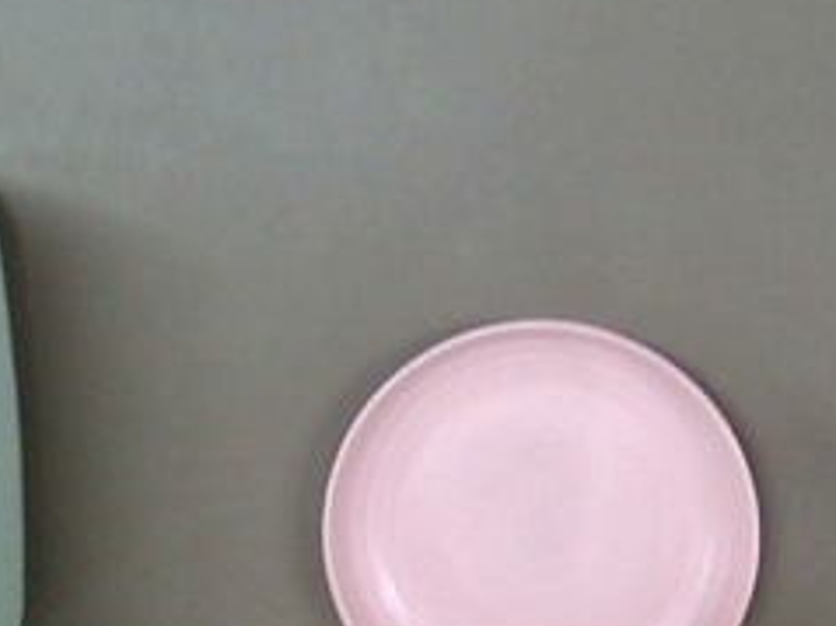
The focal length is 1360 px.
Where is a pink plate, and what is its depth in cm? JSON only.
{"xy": [536, 536], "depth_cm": 64.3}
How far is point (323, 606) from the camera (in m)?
0.66
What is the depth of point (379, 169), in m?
0.62
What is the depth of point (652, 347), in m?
0.63
